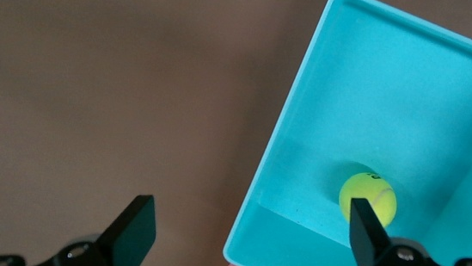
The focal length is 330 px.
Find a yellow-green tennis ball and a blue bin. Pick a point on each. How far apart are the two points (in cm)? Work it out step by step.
Yellow-green tennis ball: pixel (370, 186), depth ≈ 36.8 cm
Blue bin: pixel (398, 95), depth ≈ 37.5 cm
Difference in the image plane ≈ 10.5 cm
Depth difference = 37.5 − 36.8 = 0.7 cm
Distance = √(difference in the image plane² + depth difference²) = √(10.5² + 0.7²) = 10.5 cm
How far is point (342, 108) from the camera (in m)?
0.393
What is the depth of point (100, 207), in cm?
51.0
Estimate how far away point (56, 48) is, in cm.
44.8
